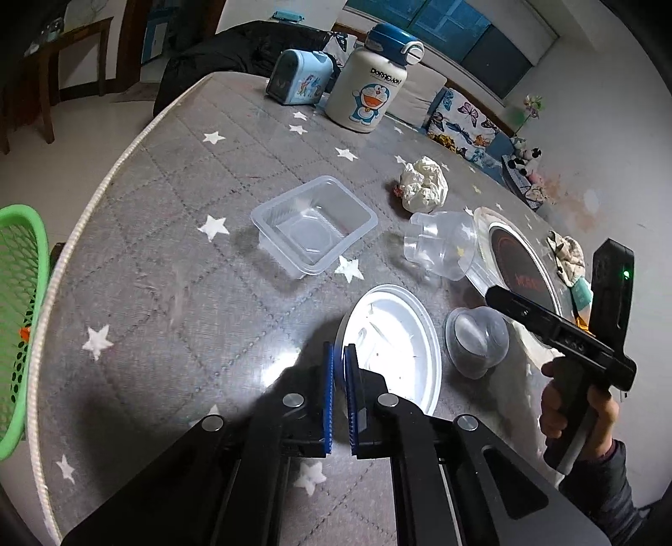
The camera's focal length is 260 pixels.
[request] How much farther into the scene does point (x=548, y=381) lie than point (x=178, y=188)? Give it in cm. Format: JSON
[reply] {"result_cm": 8.5}
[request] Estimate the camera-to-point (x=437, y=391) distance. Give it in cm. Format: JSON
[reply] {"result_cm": 16.4}
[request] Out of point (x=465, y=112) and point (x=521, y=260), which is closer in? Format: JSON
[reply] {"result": "point (x=521, y=260)"}
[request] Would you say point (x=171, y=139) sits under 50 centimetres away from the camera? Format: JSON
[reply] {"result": true}
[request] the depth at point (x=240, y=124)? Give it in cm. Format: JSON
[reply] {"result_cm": 24.1}
